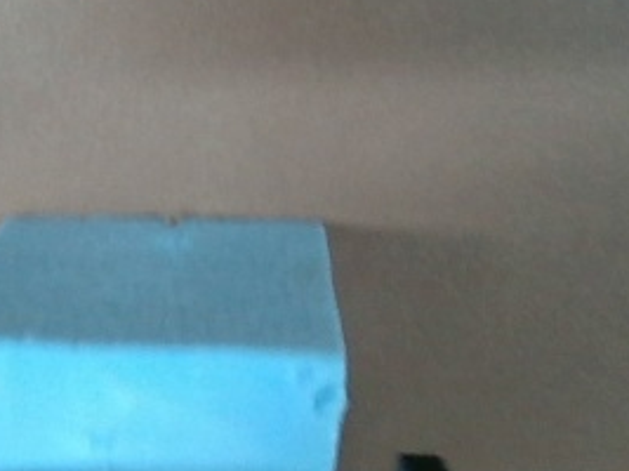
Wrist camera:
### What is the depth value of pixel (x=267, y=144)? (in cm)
16.8

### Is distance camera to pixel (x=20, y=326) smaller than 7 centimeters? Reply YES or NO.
NO

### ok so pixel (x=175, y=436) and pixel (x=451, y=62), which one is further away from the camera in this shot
pixel (x=451, y=62)

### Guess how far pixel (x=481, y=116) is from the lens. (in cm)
16.9

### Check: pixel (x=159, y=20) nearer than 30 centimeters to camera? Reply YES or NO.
YES

